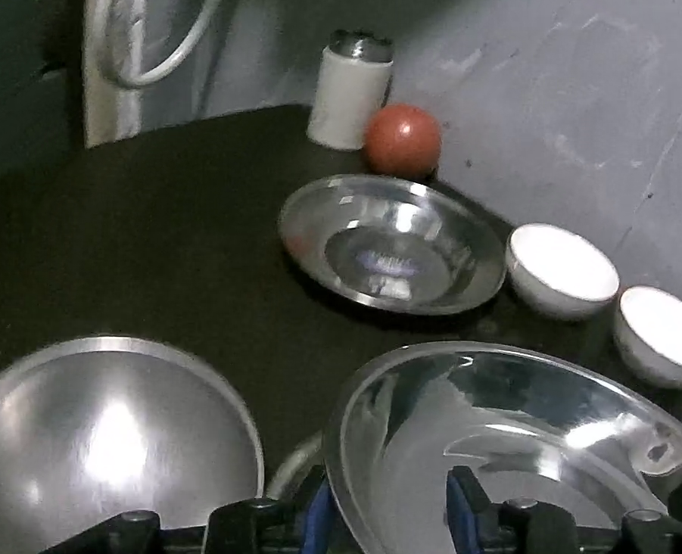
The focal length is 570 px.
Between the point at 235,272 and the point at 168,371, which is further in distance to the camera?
the point at 235,272

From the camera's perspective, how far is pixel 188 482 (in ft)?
0.693

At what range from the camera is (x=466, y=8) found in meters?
0.453

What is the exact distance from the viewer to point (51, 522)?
0.189m

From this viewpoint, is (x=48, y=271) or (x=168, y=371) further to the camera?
(x=48, y=271)

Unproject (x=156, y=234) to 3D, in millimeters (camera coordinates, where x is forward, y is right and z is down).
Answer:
(366, -125, -30)

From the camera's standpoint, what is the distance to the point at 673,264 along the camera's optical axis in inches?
15.62

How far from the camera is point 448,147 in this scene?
521mm

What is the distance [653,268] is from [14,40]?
101.9 cm

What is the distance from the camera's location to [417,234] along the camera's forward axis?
41.3cm

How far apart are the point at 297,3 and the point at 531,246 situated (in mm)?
399

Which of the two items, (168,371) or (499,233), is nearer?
(168,371)

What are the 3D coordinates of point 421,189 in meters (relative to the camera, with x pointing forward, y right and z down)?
(0.439, 0.063, -0.070)

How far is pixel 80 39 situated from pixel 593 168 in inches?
27.01

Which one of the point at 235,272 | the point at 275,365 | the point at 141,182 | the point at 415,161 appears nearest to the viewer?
the point at 275,365

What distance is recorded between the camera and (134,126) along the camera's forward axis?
2.482ft

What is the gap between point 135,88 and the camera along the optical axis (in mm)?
618

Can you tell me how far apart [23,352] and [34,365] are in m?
0.070

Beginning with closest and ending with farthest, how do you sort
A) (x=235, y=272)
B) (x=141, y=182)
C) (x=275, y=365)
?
(x=275, y=365), (x=235, y=272), (x=141, y=182)

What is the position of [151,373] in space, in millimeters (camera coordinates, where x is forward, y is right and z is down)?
(229, -82, 39)

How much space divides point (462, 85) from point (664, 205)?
0.686 ft

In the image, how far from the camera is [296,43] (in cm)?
61.5

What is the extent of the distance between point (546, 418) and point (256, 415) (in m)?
0.135
